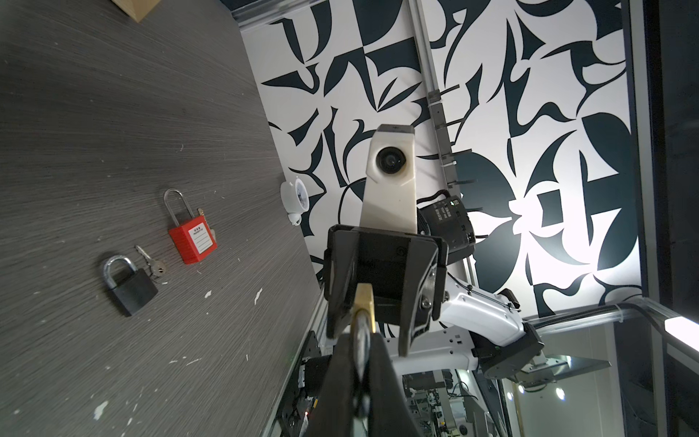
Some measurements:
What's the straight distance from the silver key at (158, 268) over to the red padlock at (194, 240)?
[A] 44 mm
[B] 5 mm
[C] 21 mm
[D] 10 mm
[A] 44 mm
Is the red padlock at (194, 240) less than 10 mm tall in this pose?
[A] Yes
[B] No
[B] No
